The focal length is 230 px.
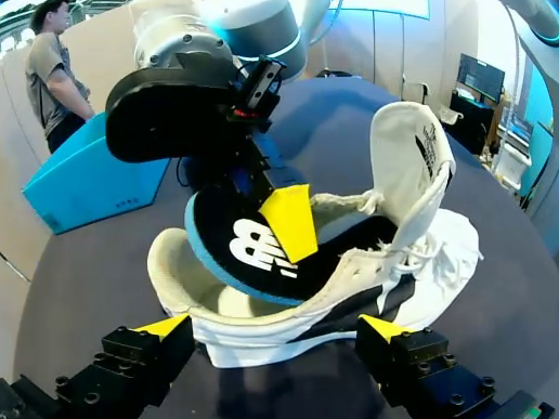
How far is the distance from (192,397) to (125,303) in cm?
14.1

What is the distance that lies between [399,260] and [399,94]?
2345mm

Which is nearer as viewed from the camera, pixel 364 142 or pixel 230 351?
pixel 230 351

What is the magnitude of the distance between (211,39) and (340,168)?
0.841ft

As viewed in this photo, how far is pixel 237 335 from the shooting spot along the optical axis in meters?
0.12

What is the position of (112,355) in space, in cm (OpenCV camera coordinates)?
(-5.8, 4.9, 5.1)

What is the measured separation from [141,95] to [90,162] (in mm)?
255

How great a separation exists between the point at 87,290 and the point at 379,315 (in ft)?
1.17

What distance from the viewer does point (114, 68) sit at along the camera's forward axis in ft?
5.02

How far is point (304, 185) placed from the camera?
4.78 inches

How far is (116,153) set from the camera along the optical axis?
4.79 inches

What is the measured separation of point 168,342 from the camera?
7.1 centimetres

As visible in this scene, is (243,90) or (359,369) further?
(359,369)

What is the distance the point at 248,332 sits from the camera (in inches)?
4.45

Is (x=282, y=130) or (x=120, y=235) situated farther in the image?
(x=282, y=130)

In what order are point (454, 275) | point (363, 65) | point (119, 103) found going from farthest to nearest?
1. point (363, 65)
2. point (454, 275)
3. point (119, 103)

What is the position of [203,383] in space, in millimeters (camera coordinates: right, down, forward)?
(-67, 149, 148)

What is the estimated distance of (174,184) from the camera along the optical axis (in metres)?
0.37

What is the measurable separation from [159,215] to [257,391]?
0.898 feet

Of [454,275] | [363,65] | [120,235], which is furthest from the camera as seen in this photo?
[363,65]

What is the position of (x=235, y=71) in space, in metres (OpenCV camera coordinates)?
(-0.033, -0.108, 0.153)

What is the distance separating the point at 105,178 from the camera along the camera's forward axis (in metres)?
0.28

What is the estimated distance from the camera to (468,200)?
0.27 metres
